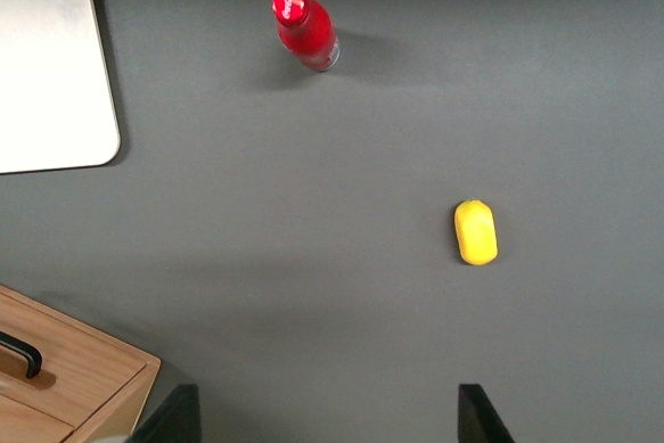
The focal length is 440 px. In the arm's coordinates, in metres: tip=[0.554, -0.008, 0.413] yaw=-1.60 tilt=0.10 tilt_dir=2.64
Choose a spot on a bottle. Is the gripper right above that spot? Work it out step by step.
Bottle: pixel (306, 33)
Where the gripper would land: (360, 211)
Error right in the picture ≈ -0.037 m
Error up in the picture ≈ 0.181 m
Picture right, in the arm's axes = (cos(yaw), sin(yaw)) = (cos(-1.60), sin(-1.60)) = (-0.029, -1.000)
Picture up, in the arm's axes = (-sin(yaw), cos(yaw)) = (1.000, -0.029)
Move = error right × picture right + error up × picture up = -0.037 × (-0.029, -1.000) + 0.181 × (1.000, -0.029) = (0.182, 0.032) m
Target = tip + move = (0.554, -0.008) + (0.182, 0.032) = (0.736, 0.024) m
Length of the move = √(0.182² + 0.032²) = 0.185 m
Lined up (within 0.02 m)? 0.185 ≥ 0.02, so no
